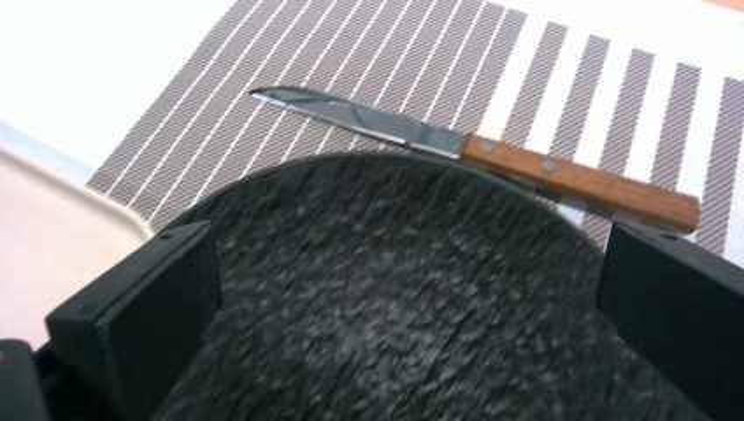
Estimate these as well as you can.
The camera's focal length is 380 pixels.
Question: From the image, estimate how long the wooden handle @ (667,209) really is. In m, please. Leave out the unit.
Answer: 0.096

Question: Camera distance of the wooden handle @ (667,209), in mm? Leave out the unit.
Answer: 152

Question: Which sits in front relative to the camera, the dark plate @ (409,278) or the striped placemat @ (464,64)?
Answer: dark plate

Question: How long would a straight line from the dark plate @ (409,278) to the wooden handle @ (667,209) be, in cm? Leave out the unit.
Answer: 10.8

